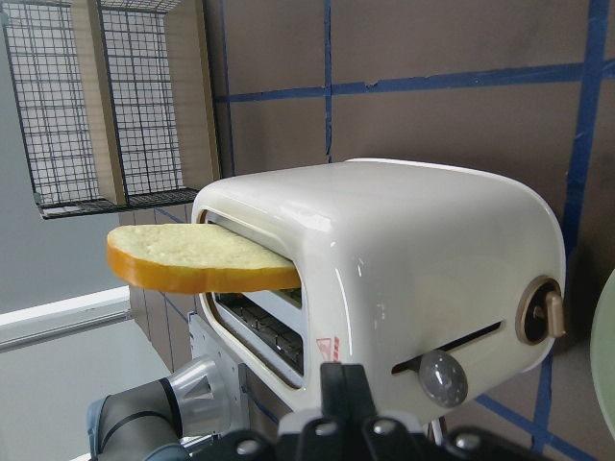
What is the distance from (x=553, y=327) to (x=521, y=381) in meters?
0.10

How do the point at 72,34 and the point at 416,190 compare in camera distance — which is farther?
the point at 72,34

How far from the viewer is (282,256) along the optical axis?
250mm

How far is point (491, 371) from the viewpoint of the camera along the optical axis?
23.4 centimetres

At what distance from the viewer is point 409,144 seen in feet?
1.20

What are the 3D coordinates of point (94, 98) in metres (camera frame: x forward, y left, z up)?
(0.627, 0.310, 0.183)

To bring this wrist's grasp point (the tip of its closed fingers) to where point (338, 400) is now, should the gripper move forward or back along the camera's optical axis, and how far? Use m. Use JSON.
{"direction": "back", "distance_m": 0.031}

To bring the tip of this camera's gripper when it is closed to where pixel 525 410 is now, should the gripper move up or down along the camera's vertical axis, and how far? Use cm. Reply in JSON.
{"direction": "down", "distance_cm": 7.1}

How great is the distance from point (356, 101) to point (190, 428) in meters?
0.67

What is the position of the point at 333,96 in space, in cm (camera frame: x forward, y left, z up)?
(43.6, -2.0, 12.9)

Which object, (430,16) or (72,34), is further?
(72,34)

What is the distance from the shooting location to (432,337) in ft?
0.67

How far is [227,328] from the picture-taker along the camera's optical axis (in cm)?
33.4

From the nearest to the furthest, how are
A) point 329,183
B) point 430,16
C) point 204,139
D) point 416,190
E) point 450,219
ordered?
point 450,219
point 416,190
point 329,183
point 430,16
point 204,139

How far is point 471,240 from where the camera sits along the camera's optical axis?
22.4 centimetres

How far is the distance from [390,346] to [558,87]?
18.6cm

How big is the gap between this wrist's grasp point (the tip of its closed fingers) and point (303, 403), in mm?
94

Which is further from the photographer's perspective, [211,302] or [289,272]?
[211,302]

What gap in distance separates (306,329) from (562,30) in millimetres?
222

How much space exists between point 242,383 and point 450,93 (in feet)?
2.04

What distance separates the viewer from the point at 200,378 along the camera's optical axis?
2.738ft

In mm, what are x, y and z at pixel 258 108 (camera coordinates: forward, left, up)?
(567, 69, 153)

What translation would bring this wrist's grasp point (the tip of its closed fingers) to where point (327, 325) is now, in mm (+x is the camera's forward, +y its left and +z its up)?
(48, 4, 14)

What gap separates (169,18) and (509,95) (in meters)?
0.62

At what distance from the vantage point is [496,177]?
0.953 feet

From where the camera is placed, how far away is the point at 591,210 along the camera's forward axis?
257 millimetres

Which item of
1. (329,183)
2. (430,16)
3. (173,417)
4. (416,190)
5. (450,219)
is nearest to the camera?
(450,219)
